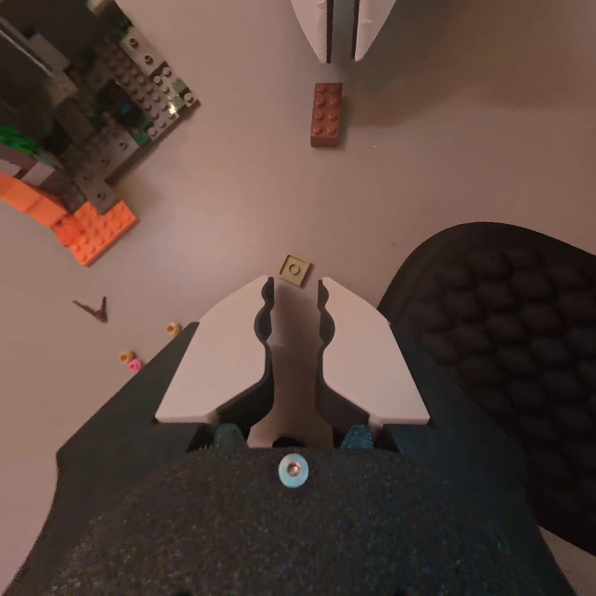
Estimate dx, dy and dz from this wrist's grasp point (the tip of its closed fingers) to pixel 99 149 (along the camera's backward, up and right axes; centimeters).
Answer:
(-2.3, 9.0, -13.1)

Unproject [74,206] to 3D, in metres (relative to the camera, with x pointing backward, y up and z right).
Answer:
(-0.167, 0.061, -0.149)

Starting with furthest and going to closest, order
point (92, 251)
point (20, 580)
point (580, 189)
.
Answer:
point (92, 251)
point (580, 189)
point (20, 580)

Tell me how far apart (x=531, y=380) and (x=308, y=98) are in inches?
7.76

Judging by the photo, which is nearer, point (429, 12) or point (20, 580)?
point (20, 580)

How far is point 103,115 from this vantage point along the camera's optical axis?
0.549ft

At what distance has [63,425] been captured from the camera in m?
0.166

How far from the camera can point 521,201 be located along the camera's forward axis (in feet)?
0.458

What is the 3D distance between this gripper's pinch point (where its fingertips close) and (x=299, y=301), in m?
0.014

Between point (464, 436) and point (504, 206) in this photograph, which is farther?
point (504, 206)

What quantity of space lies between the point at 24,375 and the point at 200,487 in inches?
8.30

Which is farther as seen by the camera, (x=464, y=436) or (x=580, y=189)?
(x=580, y=189)

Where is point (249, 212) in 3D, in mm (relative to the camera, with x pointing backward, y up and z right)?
(-158, 54, -31)

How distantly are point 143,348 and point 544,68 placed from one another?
0.289m

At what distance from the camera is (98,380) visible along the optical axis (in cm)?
16.5

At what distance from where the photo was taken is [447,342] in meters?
0.124

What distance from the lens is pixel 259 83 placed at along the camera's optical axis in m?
0.160

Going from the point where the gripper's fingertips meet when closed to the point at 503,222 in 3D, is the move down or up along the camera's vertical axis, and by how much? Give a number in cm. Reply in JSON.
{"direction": "up", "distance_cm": 3.3}

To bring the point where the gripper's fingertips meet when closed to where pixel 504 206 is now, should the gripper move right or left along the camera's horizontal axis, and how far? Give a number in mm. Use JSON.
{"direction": "right", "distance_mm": 117}

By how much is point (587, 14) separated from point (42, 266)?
14.38 inches

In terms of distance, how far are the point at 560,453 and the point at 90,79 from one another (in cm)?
34.1

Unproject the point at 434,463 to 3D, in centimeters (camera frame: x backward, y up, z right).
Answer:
(-5.4, -3.6, 3.0)

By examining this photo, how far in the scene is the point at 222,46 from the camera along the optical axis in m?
0.164

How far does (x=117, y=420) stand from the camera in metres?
0.060

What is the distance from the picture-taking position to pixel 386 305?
13.6 cm

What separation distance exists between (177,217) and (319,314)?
4.41 inches

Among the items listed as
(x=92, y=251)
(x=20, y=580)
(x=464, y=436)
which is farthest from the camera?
(x=92, y=251)
